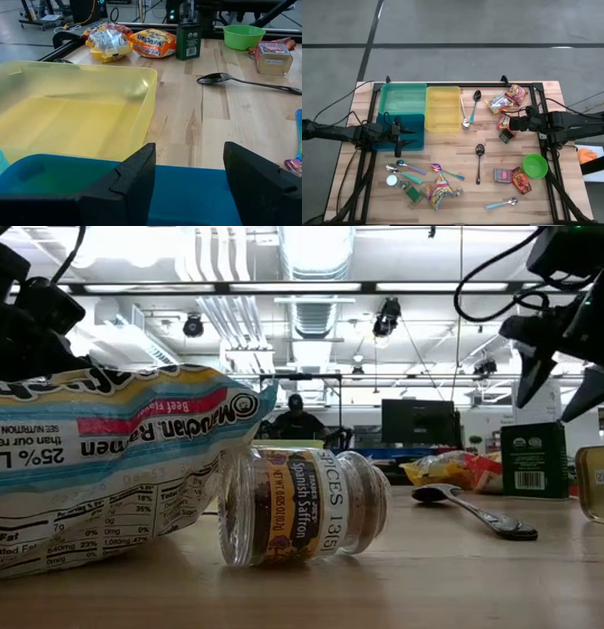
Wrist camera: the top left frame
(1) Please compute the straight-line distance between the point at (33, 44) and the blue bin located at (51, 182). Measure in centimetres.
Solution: ~423.6 centimeters
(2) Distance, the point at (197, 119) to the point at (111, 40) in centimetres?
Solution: I'd say 30.1 centimeters.
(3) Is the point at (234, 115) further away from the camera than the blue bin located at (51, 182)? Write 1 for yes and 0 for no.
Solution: 1
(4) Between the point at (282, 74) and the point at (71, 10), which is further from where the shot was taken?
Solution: The point at (71, 10), I'd say.
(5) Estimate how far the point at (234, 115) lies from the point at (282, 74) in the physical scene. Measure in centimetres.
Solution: 21.3 centimeters
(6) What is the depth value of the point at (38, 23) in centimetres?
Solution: Somewhere near 455.0 centimeters.
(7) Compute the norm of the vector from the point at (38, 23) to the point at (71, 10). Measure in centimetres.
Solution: It comes to 78.2 centimeters.
